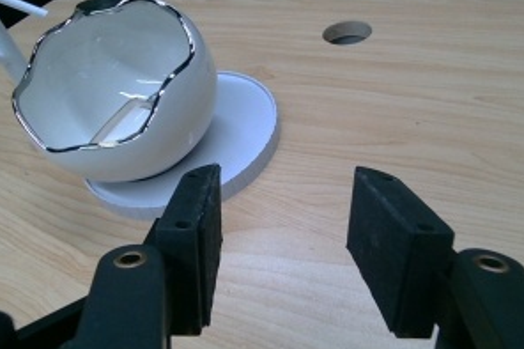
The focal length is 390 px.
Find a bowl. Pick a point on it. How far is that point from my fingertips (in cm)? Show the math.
Where the fingertips would meet: at (284, 206), depth ≈ 11.2 cm
Bowl: at (115, 91), depth ≈ 31.4 cm
Forward = object depth - fingertip depth = 31.4 - 11.2 = 20.2 cm
Right of the fingertips ≈ -12.2 cm
Down from the fingertips ≈ -8.2 cm
Straight-line distance = √(forward² + right² + down²) = √(20.2² + (-12.2)² + (-8.2)²) = 25.0 cm
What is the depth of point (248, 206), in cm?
26.8
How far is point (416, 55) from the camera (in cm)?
34.8
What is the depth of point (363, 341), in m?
0.19
